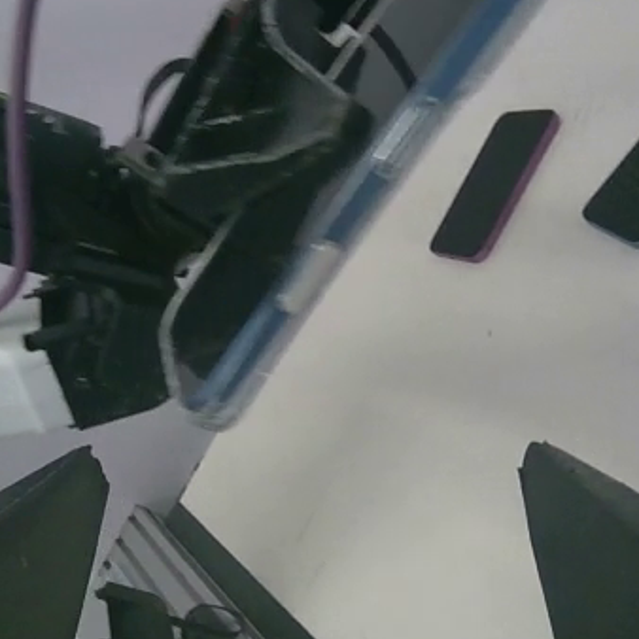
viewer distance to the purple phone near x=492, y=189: 628 mm
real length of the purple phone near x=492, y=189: 147 mm
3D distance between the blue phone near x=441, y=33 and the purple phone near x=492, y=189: 468 mm
